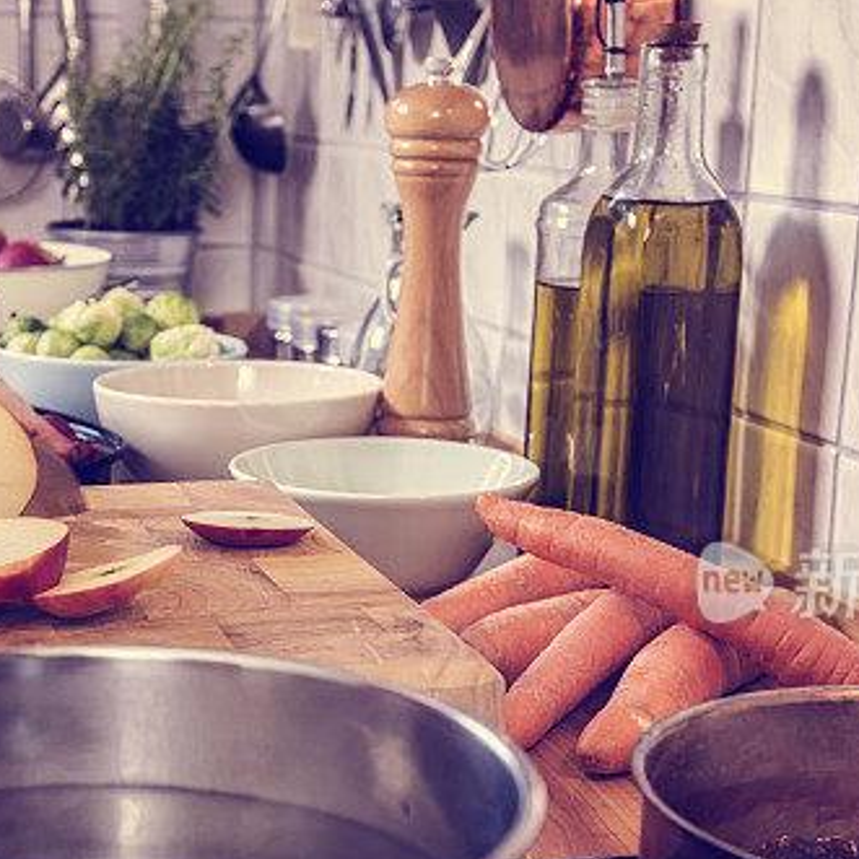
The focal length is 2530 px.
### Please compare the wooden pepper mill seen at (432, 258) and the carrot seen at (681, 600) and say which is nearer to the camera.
carrot

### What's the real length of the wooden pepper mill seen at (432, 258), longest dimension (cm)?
20.6

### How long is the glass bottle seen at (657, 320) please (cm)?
24.0

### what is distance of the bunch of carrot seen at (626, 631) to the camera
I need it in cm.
106.4

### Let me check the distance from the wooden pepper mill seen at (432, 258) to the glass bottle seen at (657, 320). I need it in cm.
22.1

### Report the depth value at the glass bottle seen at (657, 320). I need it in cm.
118.7

